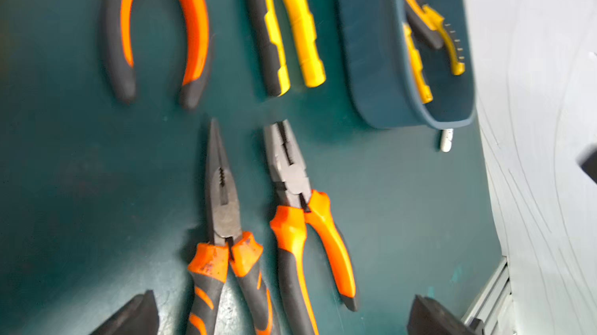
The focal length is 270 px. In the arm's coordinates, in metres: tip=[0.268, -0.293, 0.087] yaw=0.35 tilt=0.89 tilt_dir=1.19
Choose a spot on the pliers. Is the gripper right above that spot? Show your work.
Pliers: pixel (231, 244)
Going straight down, the gripper lands at: (209, 276)
Error right in the picture ≈ 0.016 m
Error up in the picture ≈ 0.013 m
Picture right, in the arm's axes = (cos(yaw), sin(yaw)) = (cos(0.35), sin(0.35)) = (0.939, 0.343)
Picture up, in the arm's axes = (-sin(yaw), cos(yaw)) = (-0.343, 0.939)
Move = error right × picture right + error up × picture up = 0.016 × (0.939, 0.343) + 0.013 × (-0.343, 0.939) = (0.011, 0.018) m
Goal = tip + move = (0.268, -0.293) + (0.011, 0.018) = (0.279, -0.275) m
Distance to move = √(0.011² + 0.018²) = 0.021 m
Lined up (within 0.02 m)? 0.021 ≥ 0.02, so no
